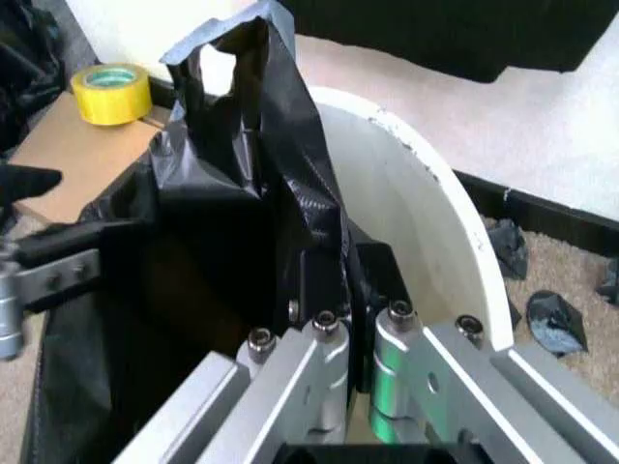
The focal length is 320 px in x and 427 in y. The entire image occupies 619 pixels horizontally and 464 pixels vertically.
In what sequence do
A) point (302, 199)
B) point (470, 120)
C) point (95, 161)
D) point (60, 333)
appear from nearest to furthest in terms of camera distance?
point (302, 199) → point (60, 333) → point (470, 120) → point (95, 161)

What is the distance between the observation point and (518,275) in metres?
0.44

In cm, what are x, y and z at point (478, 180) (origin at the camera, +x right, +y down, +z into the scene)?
(25.2, -5.6, 45.3)

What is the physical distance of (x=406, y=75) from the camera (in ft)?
1.29

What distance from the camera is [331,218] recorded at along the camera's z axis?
12.6 centimetres

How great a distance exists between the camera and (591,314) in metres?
0.41

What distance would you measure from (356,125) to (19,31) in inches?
31.45

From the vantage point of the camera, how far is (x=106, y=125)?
52.6 cm

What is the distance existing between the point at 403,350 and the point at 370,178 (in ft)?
0.52

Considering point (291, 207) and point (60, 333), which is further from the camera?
point (60, 333)

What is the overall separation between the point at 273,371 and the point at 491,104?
40.4 cm

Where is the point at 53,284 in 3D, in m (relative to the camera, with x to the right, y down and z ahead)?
(-0.134, 0.021, 0.166)

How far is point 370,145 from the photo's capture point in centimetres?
22.4

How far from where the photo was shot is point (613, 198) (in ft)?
1.26

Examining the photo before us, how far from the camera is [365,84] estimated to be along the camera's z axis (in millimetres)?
428

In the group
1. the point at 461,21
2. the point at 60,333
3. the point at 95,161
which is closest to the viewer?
the point at 60,333

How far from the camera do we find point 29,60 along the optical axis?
0.64m

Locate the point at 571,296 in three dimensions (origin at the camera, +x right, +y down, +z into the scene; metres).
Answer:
(0.365, 0.066, 0.423)

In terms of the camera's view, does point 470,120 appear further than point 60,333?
Yes

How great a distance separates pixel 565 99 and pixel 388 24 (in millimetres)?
208

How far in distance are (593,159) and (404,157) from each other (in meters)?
0.32

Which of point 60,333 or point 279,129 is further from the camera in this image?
point 60,333

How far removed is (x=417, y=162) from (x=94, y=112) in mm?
542
